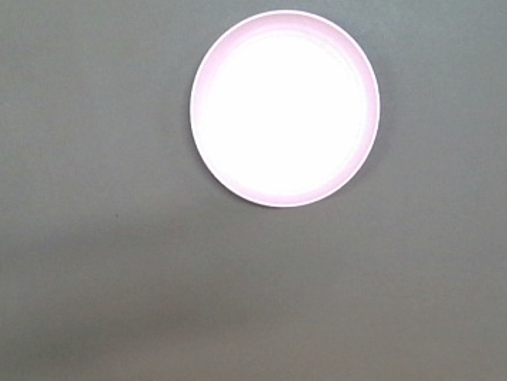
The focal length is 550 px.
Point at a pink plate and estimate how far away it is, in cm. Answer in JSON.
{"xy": [286, 91], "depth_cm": 57.3}
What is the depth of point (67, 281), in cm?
63.4
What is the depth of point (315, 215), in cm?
62.0
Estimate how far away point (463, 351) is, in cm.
67.3
